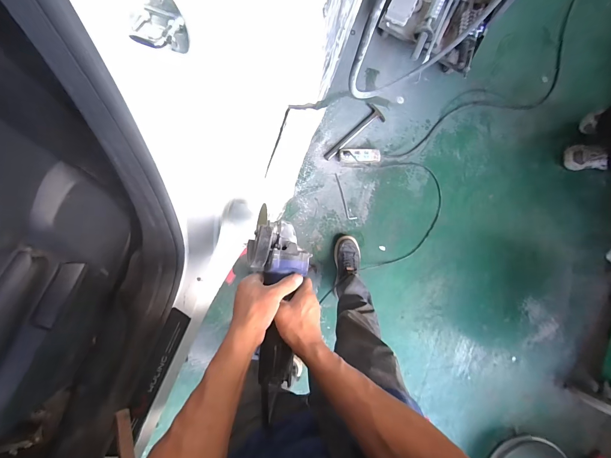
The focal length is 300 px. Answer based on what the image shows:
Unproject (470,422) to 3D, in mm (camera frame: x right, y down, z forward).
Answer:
(733, 858, 1313)

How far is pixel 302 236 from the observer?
124.2 centimetres

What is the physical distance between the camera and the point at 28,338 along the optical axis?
0.500 meters

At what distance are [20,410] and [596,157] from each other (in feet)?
6.987

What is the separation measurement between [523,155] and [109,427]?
1.861 meters

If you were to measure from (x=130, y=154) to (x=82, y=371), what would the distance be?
627 millimetres

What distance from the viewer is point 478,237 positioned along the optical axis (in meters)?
1.354

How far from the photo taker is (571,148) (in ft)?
4.558

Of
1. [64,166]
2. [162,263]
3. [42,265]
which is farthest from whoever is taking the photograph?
[162,263]

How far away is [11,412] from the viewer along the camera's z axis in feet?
1.667

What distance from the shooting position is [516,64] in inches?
57.62

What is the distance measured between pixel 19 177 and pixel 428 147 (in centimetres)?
136.0

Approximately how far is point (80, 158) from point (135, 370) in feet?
1.764

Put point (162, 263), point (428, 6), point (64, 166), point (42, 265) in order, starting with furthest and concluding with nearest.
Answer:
point (428, 6), point (162, 263), point (42, 265), point (64, 166)

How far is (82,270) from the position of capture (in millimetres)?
531

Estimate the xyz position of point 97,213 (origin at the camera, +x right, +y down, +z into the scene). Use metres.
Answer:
(-0.359, -0.026, 0.511)

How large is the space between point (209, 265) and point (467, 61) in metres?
1.293

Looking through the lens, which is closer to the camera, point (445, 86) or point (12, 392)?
point (12, 392)

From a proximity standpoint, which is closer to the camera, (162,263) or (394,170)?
(162,263)

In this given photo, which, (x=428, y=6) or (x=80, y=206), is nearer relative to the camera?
(x=80, y=206)

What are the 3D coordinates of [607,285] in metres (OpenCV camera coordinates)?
(1.359, 0.256, 1.332)

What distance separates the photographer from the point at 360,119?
1303 mm

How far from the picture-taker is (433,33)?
1.237 metres
